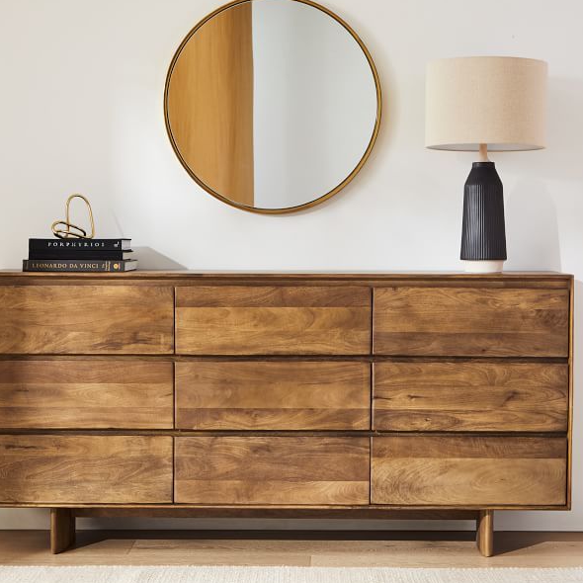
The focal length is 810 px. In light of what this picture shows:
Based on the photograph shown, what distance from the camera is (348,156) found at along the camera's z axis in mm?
2725

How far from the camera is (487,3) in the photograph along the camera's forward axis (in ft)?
8.89

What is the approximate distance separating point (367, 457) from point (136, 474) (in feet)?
2.27

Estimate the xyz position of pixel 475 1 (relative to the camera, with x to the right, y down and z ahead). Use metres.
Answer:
(0.61, -0.96, 2.71)

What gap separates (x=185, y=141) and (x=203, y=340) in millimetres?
724

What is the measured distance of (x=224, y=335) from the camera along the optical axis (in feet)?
7.89

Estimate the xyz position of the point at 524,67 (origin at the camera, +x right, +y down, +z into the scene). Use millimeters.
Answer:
(688, -663, 2430)

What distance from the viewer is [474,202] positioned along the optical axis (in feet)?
8.35

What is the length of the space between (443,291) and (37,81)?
59.4 inches

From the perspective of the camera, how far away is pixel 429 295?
2.41 metres

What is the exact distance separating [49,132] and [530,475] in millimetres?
1893

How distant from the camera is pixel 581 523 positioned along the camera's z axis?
111 inches

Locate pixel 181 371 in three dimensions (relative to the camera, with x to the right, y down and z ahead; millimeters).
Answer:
(-328, 237, 2410)

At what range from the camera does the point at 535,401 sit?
2429 mm

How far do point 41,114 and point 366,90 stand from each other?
3.58 ft

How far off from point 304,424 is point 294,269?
0.59 meters

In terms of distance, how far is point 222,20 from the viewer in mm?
2692

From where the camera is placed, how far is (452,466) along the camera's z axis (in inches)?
95.7
